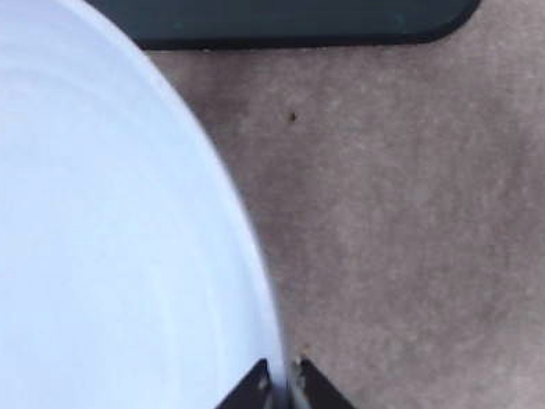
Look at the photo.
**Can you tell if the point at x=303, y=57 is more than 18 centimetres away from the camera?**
Yep

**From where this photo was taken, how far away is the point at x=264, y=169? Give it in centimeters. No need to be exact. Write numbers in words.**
Twenty-eight centimetres

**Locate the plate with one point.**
x=38, y=284

